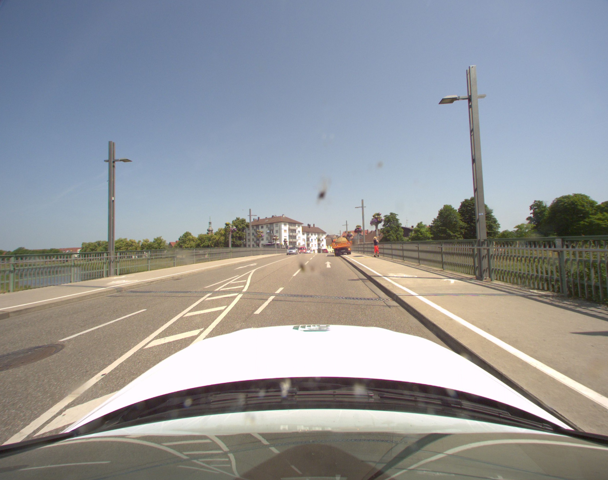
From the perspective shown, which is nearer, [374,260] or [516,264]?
[516,264]

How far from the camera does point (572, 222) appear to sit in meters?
73.6

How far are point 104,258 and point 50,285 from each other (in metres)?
2.33

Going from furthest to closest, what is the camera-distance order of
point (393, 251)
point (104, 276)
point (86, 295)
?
point (393, 251) → point (104, 276) → point (86, 295)

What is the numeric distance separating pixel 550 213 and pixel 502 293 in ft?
361

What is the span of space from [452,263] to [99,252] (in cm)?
1609

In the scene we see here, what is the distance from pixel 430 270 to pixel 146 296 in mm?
11010

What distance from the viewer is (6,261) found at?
25.7ft

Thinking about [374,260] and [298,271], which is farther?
[374,260]

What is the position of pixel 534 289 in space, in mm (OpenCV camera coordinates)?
(5696, 1253, 5726)

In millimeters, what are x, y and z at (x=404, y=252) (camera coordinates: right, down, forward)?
(6180, 873, 14680)

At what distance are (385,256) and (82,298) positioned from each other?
1831cm

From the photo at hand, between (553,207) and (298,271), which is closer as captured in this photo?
(298,271)

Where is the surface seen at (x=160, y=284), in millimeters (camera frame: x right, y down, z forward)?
(-6609, 2014, 10183)

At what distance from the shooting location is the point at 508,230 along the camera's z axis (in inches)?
2820

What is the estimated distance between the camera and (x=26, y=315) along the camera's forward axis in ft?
18.6

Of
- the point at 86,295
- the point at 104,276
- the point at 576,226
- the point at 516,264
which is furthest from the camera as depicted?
the point at 576,226

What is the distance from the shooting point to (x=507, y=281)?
20.7 feet

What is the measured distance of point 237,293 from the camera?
703 cm

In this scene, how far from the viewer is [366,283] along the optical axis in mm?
8507

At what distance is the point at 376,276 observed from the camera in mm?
9139

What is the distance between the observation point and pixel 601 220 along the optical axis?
225 ft

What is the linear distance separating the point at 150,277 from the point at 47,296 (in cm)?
417
